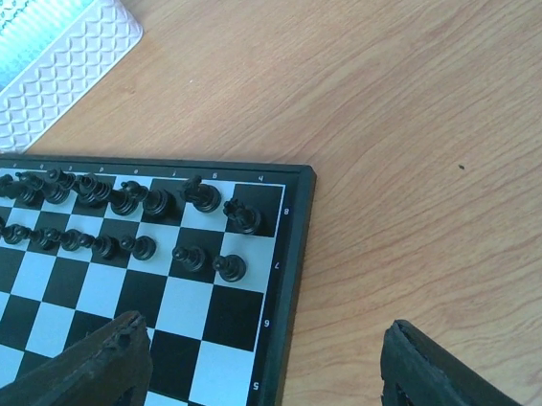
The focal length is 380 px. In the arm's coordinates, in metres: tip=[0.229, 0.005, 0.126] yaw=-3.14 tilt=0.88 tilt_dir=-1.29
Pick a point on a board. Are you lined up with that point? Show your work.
Board: at (31, 300)
Where the gripper would land if it went straight down: (340, 337)
Offset right in the picture ≈ -0.208 m
Offset up in the picture ≈ 0.023 m
Picture right, in the arm's axes = (cos(yaw), sin(yaw)) = (cos(-3.14), sin(-3.14)) = (-1.000, -0.002)
Picture up, in the arm's axes = (-sin(yaw), cos(yaw)) = (0.002, -1.000)
Move = offset right × picture right + offset up × picture up = -0.208 × (-1.000, -0.002) + 0.023 × (0.002, -1.000) = (0.208, -0.023) m
Goal = tip + move = (0.229, 0.005) + (0.208, -0.023) = (0.437, -0.018) m
Distance to move = √(0.208² + (-0.023)²) = 0.209 m
Lined up (within 0.02 m)? 0.209 ≥ 0.02, so no
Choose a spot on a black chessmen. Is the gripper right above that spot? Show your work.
Black chessmen: at (203, 196)
Where the gripper would land if it went straight down: (340, 337)
Offset right in the picture ≈ -0.071 m
Offset up in the picture ≈ 0.078 m
Picture right, in the arm's axes = (cos(yaw), sin(yaw)) = (cos(-3.14), sin(-3.14)) = (-1.000, -0.002)
Picture up, in the arm's axes = (-sin(yaw), cos(yaw)) = (0.002, -1.000)
Move = offset right × picture right + offset up × picture up = -0.071 × (-1.000, -0.002) + 0.078 × (0.002, -1.000) = (0.071, -0.078) m
Goal = tip + move = (0.229, 0.005) + (0.071, -0.078) = (0.300, -0.073) m
Distance to move = √(0.071² + (-0.078)²) = 0.105 m
Lined up (within 0.02 m)? 0.105 ≥ 0.02, so no
